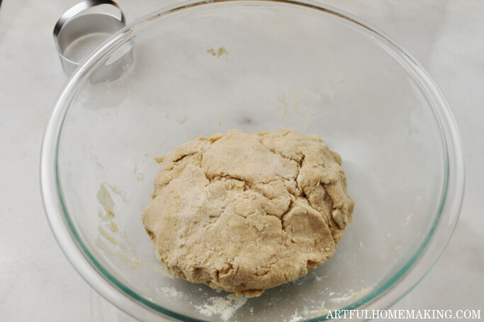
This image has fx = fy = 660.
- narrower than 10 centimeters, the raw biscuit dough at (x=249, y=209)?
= Nope.
